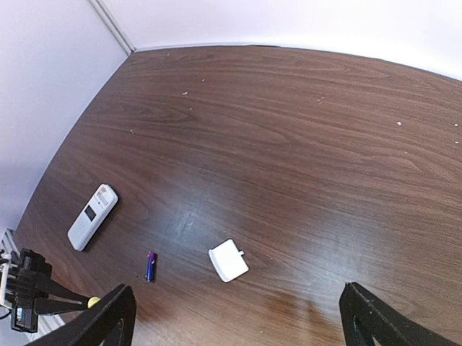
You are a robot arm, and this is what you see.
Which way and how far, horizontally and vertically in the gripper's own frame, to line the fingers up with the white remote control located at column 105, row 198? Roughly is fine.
left 238 millimeters, then down 120 millimeters

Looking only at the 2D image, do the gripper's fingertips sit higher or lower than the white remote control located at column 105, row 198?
lower

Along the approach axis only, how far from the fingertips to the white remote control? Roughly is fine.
286 millimeters

